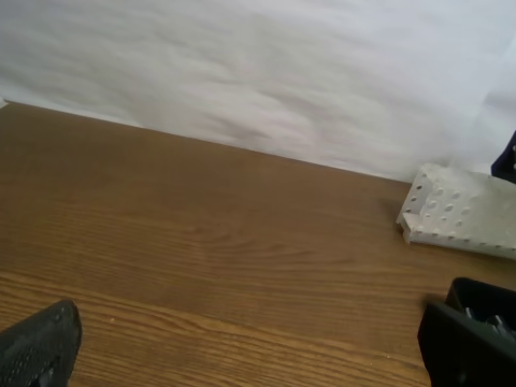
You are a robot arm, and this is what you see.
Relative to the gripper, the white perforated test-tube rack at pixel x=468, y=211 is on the right.
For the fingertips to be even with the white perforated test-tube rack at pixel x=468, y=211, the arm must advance 33.0 cm.
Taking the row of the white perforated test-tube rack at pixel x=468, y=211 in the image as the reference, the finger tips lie below it.
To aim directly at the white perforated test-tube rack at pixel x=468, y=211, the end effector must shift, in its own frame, down.
